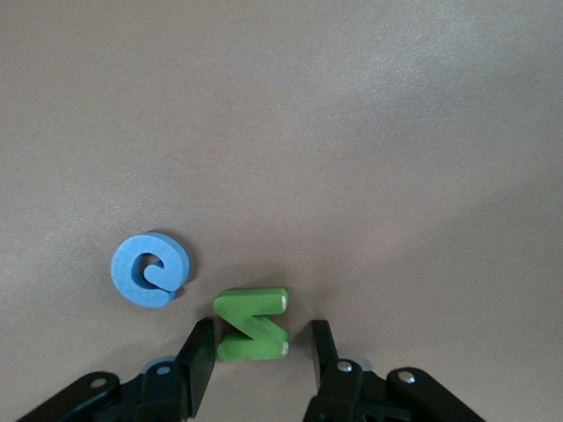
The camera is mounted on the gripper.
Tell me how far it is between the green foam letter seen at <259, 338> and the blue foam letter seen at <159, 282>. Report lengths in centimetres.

The estimated distance from the blue foam letter seen at <159, 282> to the green foam letter seen at <259, 338> is 4.9 centimetres.

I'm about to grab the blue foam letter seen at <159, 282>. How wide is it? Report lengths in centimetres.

The span of the blue foam letter seen at <159, 282> from edge to edge is 3.2 centimetres.

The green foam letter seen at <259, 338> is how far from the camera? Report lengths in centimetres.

The green foam letter seen at <259, 338> sits 14.6 centimetres from the camera.

